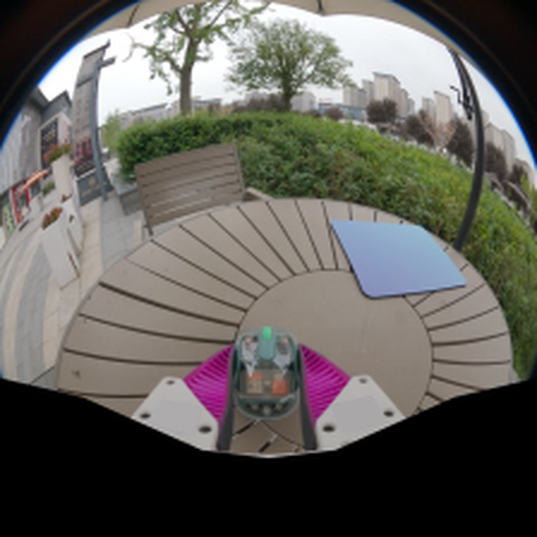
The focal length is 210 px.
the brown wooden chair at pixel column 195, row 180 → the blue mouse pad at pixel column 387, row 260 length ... 81.0 cm
